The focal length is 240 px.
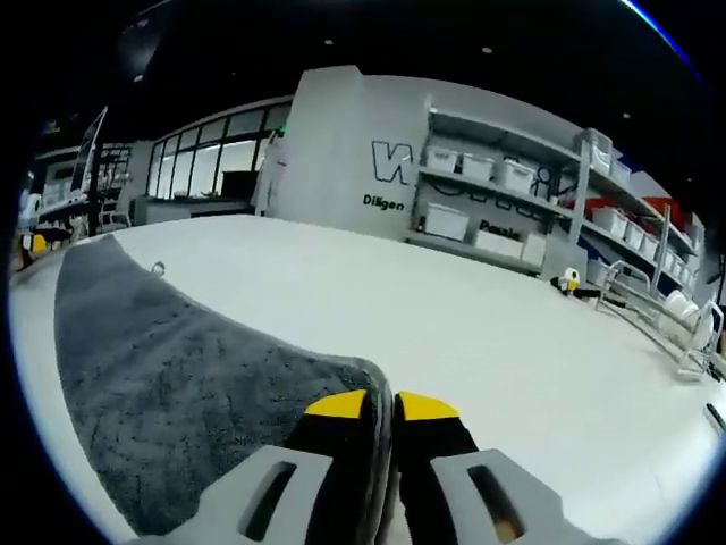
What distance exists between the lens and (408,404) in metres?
0.094

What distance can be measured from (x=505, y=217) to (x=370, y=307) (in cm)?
247.6

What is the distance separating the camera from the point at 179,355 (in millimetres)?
119

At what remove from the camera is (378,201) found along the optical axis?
253.2 centimetres

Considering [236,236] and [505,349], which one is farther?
[236,236]

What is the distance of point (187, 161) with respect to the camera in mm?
3595

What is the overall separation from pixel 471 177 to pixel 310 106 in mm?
2085

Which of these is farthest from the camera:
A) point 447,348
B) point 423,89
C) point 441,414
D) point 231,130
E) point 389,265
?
point 231,130

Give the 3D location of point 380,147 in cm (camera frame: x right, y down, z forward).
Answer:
(3.6, -149.6, 235.0)

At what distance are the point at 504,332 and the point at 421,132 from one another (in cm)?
259.5

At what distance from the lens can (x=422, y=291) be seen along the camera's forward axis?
1.241 ft

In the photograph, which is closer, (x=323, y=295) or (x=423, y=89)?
(x=323, y=295)

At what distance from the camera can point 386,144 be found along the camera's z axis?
2.332m

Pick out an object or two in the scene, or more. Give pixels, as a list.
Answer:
- wire rack (659, 308)

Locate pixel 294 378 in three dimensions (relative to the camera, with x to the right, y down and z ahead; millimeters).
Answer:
(-49, 57, 128)

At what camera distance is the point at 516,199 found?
2.111 m

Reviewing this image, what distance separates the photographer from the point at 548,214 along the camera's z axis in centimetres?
205.2

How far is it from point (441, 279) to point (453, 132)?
7.353 ft
